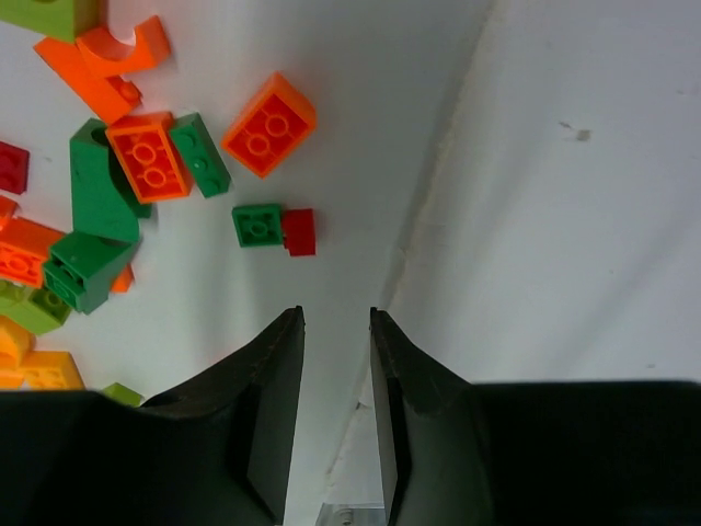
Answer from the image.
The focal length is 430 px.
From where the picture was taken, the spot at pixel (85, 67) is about 0.111 m away.
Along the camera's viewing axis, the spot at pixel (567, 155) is 0.143 m out.
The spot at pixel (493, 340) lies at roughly 0.203 m from the camera.
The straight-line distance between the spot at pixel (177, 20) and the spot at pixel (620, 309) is 0.207 m.
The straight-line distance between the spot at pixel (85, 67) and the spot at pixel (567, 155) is 0.146 m.
